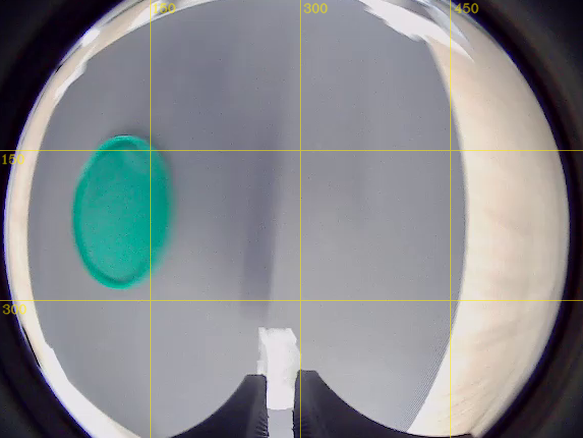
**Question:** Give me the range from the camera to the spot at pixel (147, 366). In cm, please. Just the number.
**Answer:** 12.6

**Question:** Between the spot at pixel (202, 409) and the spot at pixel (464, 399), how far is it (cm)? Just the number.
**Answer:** 19.0

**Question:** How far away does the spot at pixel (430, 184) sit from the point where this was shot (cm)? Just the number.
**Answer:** 12.6

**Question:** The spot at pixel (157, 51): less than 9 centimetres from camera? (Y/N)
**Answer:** N.

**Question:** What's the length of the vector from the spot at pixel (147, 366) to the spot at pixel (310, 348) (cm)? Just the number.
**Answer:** 10.0

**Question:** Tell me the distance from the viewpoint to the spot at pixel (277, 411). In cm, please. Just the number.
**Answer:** 12.3

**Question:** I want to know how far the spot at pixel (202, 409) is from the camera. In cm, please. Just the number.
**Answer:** 12.3

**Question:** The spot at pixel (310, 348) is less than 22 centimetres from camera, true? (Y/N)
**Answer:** Y.

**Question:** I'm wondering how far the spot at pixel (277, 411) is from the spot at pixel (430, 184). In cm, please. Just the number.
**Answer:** 14.5

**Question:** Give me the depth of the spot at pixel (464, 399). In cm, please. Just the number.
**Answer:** 11.7

